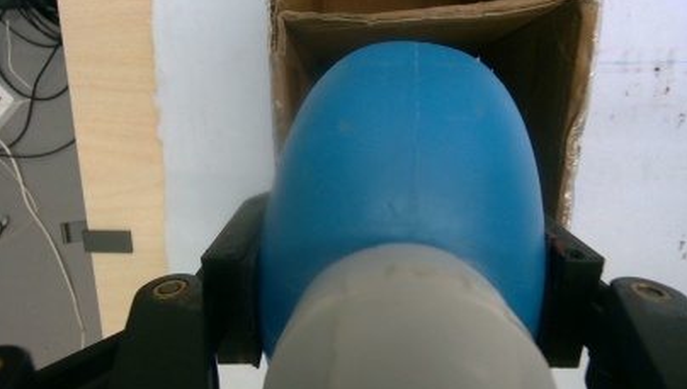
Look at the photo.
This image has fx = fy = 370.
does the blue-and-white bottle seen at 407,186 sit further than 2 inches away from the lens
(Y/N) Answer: Y
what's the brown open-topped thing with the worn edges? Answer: a cardboard box
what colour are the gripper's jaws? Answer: the gripper's jaws are black.
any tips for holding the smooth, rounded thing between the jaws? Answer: keep a firm, even grip on both sides so it doesn't slip out.
